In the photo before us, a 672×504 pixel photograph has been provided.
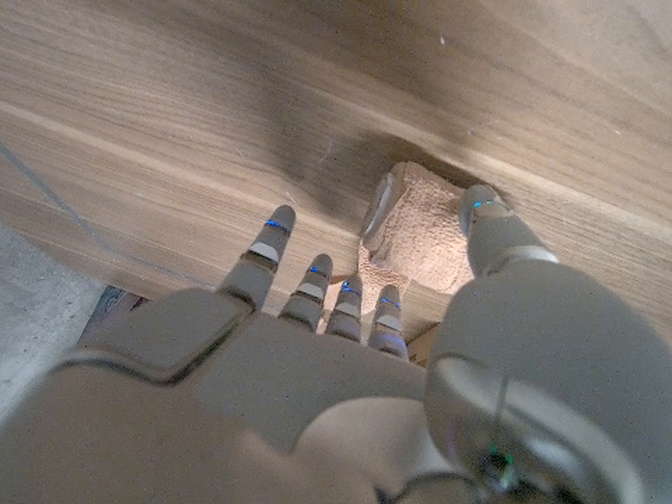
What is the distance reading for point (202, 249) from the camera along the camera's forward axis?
0.384 metres

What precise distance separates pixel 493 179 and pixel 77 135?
311 mm

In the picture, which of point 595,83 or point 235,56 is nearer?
point 595,83

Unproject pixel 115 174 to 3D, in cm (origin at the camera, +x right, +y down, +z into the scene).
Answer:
(-19.5, -6.4, 30.0)

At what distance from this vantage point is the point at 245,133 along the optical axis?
0.201 meters

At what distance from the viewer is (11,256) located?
0.608 m

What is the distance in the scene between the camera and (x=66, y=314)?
75.9 cm

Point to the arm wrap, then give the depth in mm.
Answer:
[409,230], 147 mm

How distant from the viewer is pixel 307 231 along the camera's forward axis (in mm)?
272

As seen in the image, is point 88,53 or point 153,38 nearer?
point 153,38

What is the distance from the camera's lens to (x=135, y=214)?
1.192 feet

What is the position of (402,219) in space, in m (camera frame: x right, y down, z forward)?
(0.032, -0.014, 0.146)

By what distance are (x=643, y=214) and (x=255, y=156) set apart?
226 mm

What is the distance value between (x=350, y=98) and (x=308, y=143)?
0.042 meters

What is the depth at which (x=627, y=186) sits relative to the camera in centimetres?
13.9

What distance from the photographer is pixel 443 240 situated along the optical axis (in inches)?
5.75

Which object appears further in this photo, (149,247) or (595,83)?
(149,247)

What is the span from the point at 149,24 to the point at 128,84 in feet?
0.172
